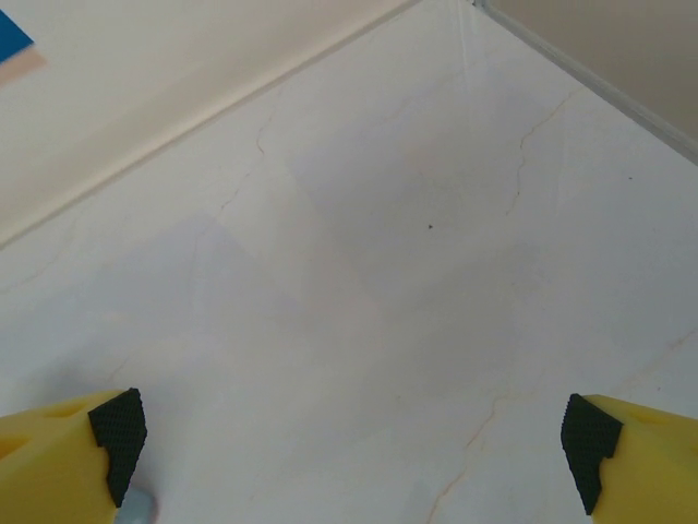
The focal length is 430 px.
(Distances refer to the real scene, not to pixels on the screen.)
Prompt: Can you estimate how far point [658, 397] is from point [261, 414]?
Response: Approximately 8.7 inches

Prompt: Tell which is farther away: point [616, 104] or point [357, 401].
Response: Point [616, 104]

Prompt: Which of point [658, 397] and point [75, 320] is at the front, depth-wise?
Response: Point [658, 397]

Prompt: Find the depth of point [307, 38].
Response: Approximately 18.2 inches

